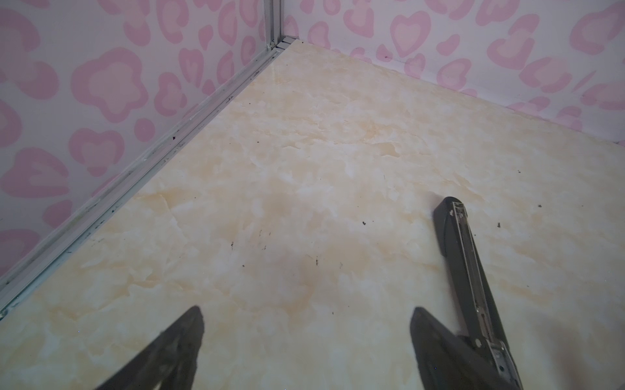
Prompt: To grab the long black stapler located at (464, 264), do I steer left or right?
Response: right

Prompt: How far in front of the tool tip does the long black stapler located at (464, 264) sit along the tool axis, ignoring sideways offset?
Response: 107 mm

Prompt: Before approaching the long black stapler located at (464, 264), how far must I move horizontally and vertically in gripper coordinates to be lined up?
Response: 167 mm to the right and 73 mm down

